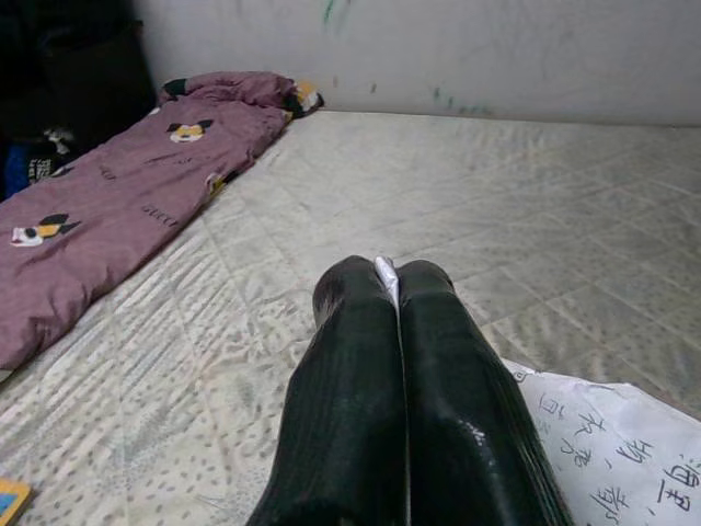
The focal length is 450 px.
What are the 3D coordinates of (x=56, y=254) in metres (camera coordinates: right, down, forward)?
(-0.509, -0.008, 0.767)

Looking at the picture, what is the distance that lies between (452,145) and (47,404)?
3.017 ft

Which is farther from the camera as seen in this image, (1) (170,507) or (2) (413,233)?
(2) (413,233)

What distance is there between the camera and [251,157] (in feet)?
3.48

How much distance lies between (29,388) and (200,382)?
22.9 cm

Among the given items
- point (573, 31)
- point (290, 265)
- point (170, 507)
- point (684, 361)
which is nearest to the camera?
point (170, 507)

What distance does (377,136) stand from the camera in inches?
44.50

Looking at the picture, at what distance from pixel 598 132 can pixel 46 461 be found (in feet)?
3.96

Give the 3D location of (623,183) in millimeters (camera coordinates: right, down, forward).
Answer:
(534, -148, 861)

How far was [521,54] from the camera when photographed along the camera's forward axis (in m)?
1.09

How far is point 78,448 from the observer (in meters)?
0.50

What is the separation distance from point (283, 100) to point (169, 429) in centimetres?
97.0

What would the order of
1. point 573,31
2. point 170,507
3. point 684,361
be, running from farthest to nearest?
1. point 573,31
2. point 684,361
3. point 170,507

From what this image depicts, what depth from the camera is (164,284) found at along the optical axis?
722 mm

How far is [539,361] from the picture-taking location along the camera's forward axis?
1.784ft

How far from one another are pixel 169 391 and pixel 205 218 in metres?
0.41

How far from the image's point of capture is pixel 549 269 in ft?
2.23

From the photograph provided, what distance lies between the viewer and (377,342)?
0.07 meters

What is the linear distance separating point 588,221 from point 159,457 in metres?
0.74

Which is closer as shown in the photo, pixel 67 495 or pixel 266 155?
pixel 67 495

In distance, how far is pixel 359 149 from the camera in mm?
1072

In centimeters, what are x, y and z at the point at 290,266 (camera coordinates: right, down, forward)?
(-9.7, 1.2, 72.8)

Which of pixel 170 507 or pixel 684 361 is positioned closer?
pixel 170 507
